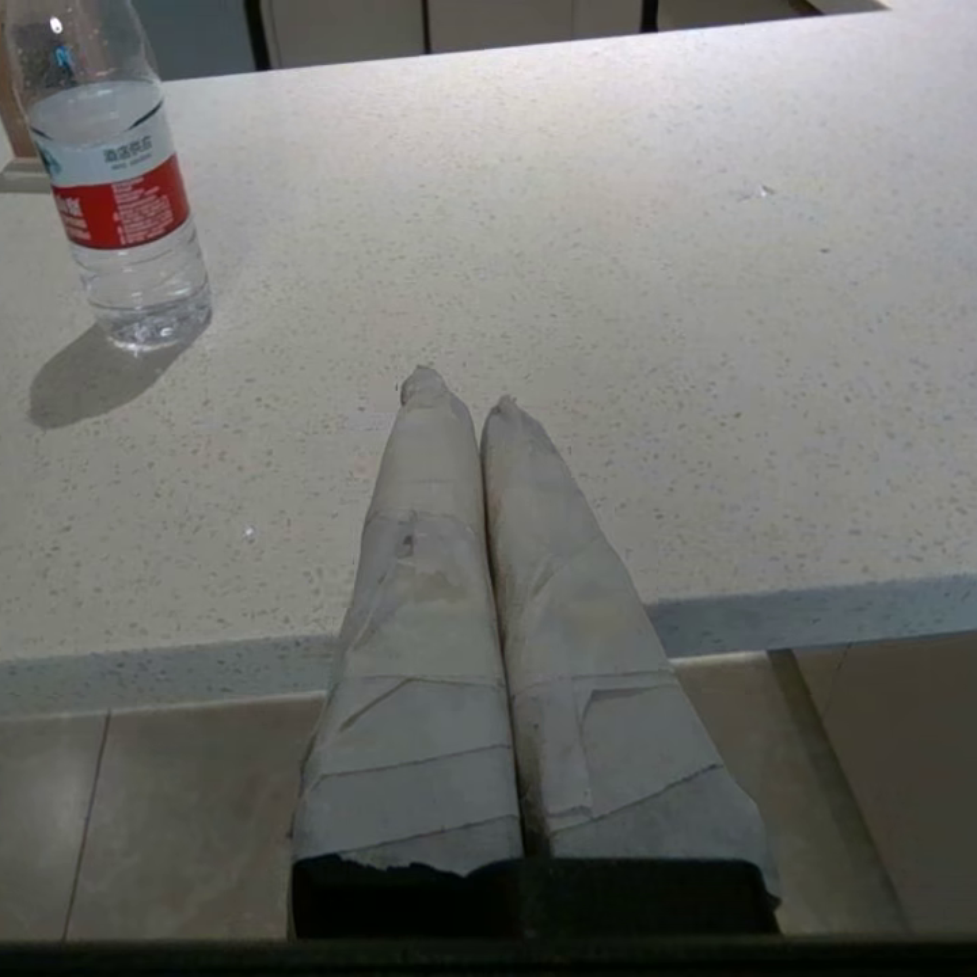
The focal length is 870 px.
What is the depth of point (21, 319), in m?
0.498
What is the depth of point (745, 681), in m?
1.268
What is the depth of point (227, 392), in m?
0.435
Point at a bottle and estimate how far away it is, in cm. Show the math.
Position in the image: (118, 175)
Endpoints: (50, 184), (174, 149)
Span in pixels = sqrt((174 - 50)**2 + (184 - 149)**2) = 129 px
Real span ~ 6.0 cm
Distance = focal length * real span / span in pixels = 870 * 6.0 / 129 = 40.5 cm
